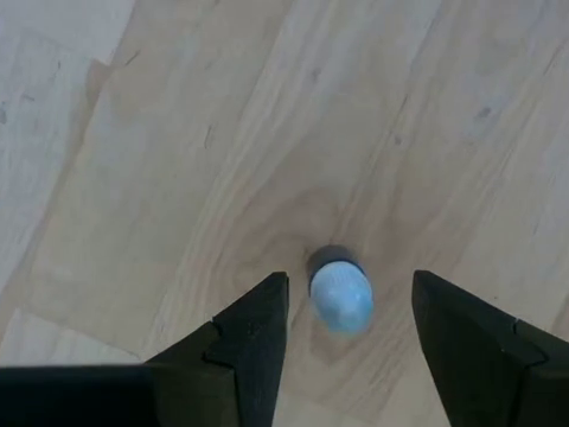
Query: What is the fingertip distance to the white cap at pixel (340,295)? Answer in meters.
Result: 0.004m
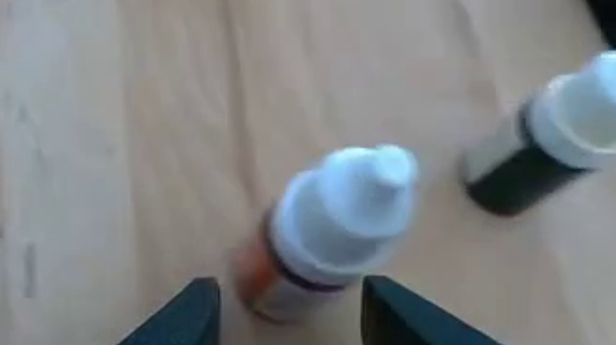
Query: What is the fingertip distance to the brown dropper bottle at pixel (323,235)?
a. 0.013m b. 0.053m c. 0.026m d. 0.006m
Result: c.
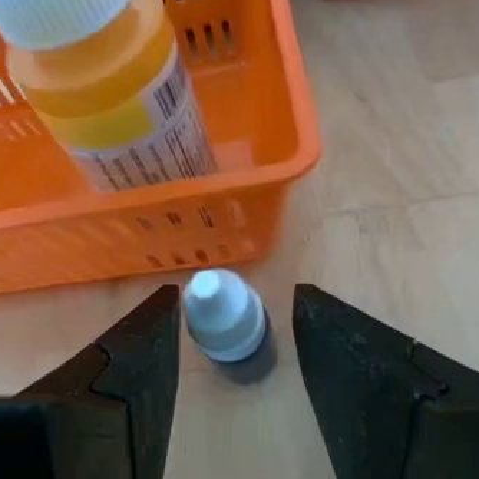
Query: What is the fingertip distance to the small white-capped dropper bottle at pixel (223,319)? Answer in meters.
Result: 0.016m
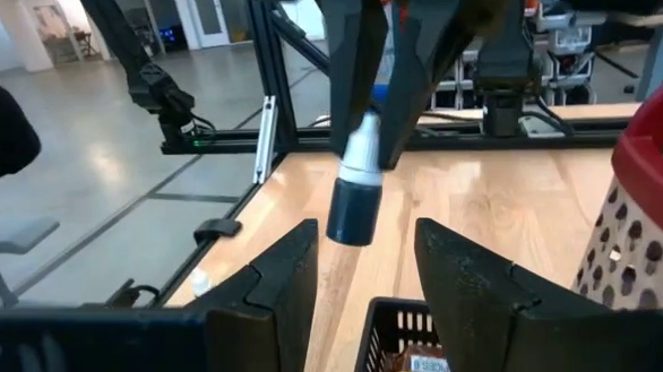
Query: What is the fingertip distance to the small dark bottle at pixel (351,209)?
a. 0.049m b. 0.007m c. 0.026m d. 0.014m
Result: c.
